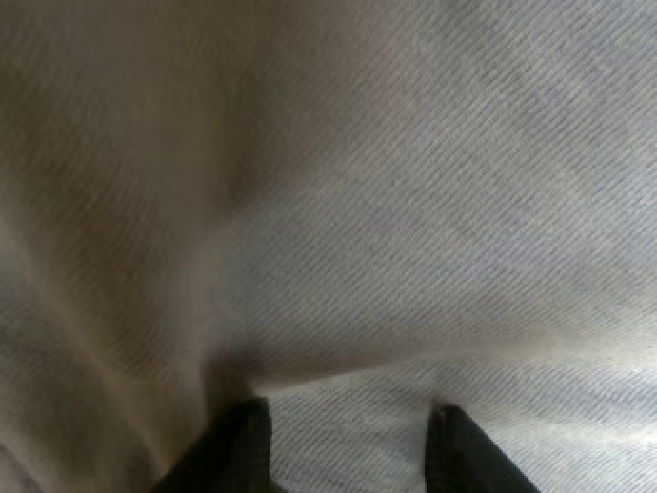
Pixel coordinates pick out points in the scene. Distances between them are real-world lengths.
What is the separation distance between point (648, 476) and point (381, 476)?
0.05 meters

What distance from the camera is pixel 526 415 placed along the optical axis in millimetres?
100

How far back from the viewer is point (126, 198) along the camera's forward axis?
0.08 metres

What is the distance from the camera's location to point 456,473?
0.08 meters

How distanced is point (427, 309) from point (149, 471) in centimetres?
5.1

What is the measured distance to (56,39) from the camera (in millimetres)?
70

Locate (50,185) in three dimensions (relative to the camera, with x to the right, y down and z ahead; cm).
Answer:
(-3.4, -0.8, 7.7)

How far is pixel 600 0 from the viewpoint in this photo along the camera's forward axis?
7.2cm

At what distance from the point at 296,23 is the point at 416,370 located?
53 mm

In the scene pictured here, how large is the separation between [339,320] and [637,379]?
5.0 cm

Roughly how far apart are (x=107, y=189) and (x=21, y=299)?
0.071 ft

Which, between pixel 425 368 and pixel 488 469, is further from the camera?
pixel 425 368

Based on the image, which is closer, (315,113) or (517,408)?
(315,113)

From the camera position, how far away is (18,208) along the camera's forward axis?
0.258 feet

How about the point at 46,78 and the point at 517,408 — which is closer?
the point at 46,78

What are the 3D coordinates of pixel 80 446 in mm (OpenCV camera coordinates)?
(-37, 30, 96)

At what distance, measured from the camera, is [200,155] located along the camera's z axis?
7.8cm

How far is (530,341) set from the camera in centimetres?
9.4

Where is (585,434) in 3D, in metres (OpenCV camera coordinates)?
(0.043, 0.031, 0.102)

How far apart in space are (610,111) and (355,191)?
1.38 inches

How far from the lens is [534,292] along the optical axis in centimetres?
9.0
